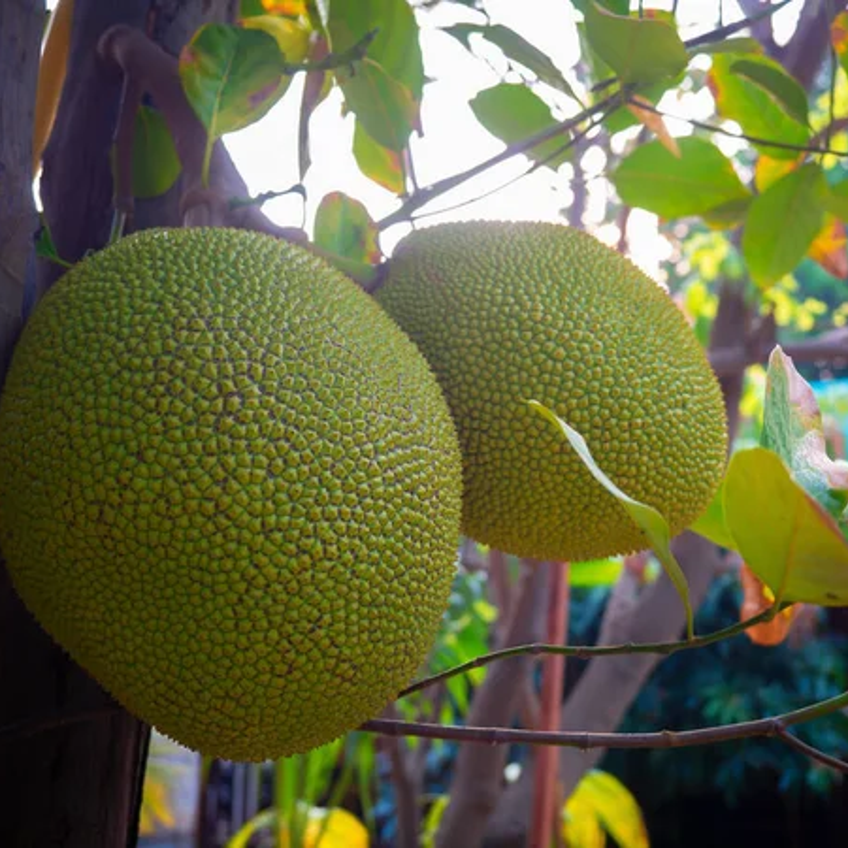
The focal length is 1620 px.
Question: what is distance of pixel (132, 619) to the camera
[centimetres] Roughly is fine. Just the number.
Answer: 99

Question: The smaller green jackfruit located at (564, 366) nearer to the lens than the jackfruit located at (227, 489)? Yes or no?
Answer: no

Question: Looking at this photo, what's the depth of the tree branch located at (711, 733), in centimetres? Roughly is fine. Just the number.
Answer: 103

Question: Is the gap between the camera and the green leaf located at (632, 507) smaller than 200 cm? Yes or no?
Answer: yes

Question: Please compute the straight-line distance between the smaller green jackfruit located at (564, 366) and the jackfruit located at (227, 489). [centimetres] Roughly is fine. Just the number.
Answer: 31

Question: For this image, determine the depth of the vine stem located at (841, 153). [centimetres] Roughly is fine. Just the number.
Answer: 130

